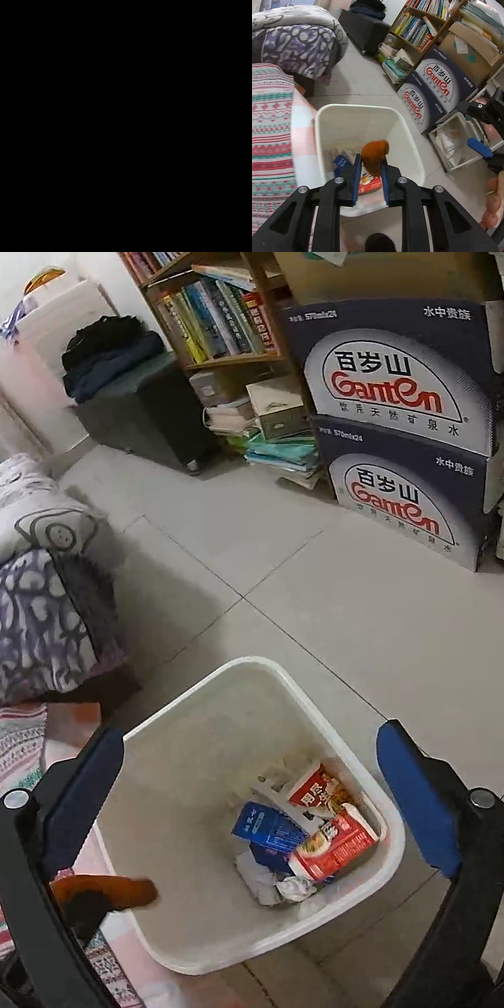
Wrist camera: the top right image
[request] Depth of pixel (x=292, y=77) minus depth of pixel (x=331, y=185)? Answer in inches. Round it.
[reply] That's about 9 inches.
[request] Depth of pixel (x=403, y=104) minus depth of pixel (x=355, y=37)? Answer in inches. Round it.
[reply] That's about -8 inches.
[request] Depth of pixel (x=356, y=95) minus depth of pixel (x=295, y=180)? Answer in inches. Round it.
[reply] That's about 22 inches.
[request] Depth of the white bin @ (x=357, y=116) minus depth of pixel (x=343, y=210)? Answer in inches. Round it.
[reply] That's about 6 inches.
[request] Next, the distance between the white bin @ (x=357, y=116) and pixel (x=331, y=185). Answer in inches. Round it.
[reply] ~9 inches
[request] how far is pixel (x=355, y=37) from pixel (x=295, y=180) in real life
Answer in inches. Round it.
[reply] 55 inches or so.
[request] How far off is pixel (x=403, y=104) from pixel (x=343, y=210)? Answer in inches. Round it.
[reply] About 31 inches.
